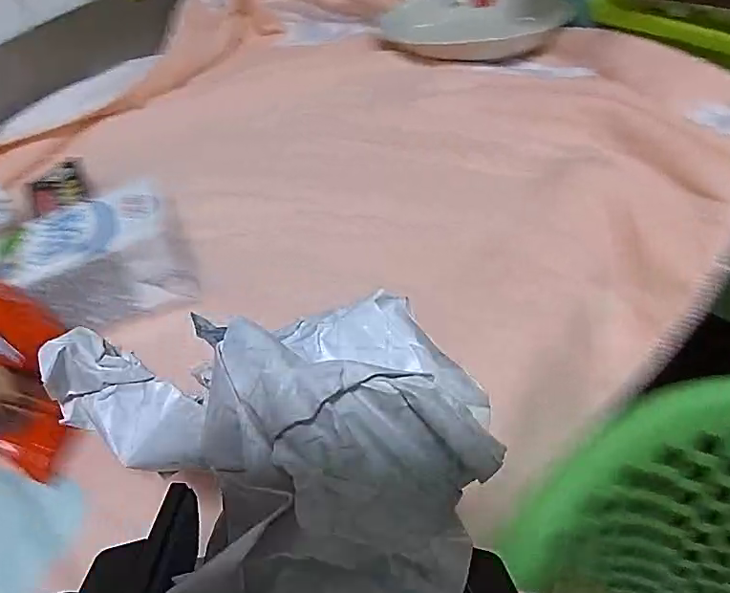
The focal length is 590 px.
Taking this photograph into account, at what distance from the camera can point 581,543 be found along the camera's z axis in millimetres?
224

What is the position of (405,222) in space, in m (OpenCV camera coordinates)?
(0.020, -0.036, 0.287)

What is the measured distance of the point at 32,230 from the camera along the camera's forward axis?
265 mm

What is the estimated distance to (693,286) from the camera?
248 millimetres

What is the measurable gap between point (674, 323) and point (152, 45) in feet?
1.872

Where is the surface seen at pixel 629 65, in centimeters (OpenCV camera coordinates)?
(19.9, -17.3, 38.3)

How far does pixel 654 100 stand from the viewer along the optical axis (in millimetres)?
346

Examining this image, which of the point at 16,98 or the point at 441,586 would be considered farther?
the point at 16,98

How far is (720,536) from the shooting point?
0.880 feet

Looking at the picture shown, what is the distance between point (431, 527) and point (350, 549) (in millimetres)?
13

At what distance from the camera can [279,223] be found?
304 millimetres

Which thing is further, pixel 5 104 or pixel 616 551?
pixel 5 104

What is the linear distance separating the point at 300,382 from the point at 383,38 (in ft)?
1.605

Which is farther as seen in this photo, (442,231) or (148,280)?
(442,231)

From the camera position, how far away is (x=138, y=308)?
0.255 metres

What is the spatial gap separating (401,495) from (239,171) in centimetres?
30.7

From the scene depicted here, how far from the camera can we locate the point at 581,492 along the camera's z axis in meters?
0.206

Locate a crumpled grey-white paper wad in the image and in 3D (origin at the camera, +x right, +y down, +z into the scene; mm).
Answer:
(322, 449), at (-6, 23, 87)
